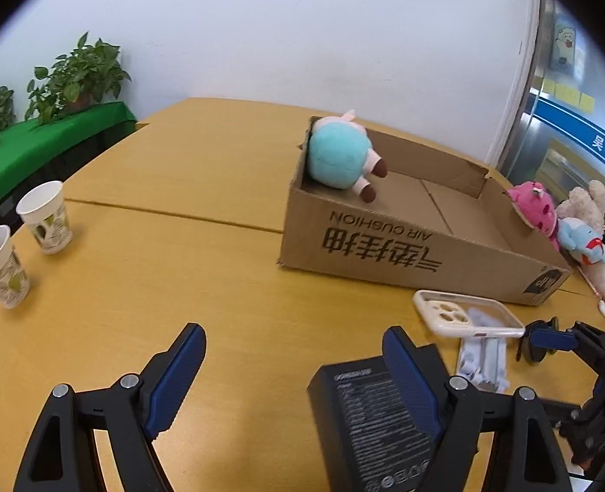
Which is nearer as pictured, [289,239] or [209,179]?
[289,239]

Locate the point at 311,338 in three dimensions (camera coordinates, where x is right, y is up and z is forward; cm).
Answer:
(0.8, -7.7, 21.5)

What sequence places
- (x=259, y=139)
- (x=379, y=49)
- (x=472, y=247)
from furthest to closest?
(x=379, y=49)
(x=259, y=139)
(x=472, y=247)

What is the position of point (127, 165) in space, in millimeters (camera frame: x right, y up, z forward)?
(-313, 148, 388)

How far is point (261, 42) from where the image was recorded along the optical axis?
0.736m

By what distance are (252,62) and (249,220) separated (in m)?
0.798

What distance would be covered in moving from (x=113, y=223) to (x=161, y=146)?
26.1 centimetres

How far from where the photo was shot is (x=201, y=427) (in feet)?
0.465

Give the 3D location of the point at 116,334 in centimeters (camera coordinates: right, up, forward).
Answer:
(-15.8, -7.4, 17.6)

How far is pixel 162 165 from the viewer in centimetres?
39.7

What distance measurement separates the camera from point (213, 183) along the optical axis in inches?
14.70

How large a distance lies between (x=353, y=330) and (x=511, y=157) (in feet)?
3.977

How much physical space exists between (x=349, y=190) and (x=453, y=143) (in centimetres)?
84.3

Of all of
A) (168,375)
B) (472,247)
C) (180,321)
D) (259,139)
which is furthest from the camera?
(259,139)

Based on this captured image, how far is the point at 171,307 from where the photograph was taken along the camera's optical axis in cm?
21.0

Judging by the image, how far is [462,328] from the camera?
20.6 centimetres

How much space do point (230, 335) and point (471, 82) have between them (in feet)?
3.816

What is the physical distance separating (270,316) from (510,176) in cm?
126.9

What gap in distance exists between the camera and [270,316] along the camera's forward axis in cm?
22.4

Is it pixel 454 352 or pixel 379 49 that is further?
pixel 379 49

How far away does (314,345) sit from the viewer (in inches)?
8.28

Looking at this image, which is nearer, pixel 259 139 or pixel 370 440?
pixel 370 440

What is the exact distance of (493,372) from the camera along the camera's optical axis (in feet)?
0.598
